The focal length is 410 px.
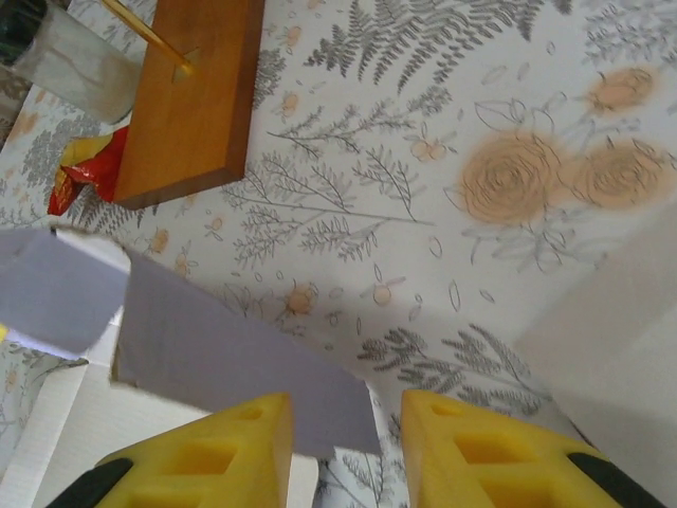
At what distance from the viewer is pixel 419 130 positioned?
0.215m

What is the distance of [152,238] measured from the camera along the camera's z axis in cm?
30.6

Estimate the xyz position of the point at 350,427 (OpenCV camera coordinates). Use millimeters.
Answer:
(3, 66, 156)

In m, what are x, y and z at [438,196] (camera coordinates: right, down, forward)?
(0.047, -0.028, 0.199)

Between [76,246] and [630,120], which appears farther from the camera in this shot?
[630,120]

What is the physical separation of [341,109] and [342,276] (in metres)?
0.104

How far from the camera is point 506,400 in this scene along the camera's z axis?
0.160 m

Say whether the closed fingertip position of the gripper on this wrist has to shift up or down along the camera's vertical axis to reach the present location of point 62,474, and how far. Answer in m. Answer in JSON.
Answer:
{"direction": "down", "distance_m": 0.116}

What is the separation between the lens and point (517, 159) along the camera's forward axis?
0.185 m

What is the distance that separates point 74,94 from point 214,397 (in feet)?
1.207

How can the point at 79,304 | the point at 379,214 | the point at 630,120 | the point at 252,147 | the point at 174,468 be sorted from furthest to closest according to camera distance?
the point at 252,147, the point at 379,214, the point at 630,120, the point at 79,304, the point at 174,468

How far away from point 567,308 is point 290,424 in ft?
0.390

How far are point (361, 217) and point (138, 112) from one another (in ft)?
0.765

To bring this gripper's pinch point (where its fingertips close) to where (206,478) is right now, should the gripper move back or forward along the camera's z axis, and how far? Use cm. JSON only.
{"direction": "back", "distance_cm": 3.4}

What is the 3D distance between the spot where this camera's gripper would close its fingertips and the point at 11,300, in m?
0.082

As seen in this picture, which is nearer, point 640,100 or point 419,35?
point 640,100

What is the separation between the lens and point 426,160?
20.8cm

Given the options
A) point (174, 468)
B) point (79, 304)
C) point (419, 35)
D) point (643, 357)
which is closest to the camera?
point (174, 468)

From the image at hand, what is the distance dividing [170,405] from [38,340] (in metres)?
0.173

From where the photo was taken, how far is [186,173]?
277 mm

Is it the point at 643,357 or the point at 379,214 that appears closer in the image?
the point at 643,357

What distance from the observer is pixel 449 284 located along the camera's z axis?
184 millimetres

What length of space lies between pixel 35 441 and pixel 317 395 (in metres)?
0.286

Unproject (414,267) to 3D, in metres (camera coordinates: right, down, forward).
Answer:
(0.034, 0.006, 0.195)

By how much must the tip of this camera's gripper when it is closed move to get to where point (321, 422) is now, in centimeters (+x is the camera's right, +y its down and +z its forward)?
(-0.8, 2.1, 4.5)

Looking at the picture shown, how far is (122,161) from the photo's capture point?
326 mm

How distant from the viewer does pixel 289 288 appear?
22.9 centimetres
